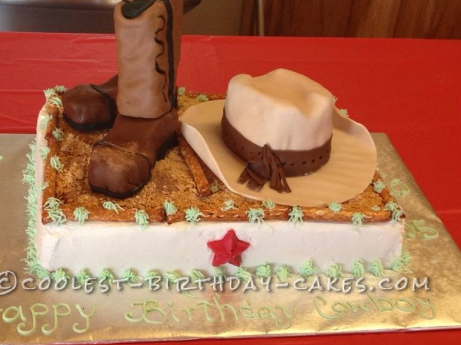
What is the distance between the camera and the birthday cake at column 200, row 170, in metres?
~0.925 m
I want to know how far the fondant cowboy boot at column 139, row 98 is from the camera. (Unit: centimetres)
~91.6 cm
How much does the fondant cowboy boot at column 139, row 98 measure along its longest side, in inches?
~7.1 in
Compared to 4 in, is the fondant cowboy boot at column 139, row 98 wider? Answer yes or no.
no
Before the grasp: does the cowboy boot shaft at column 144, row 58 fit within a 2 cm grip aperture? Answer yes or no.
no
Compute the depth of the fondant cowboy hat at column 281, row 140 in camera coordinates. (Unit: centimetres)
~89.9 cm
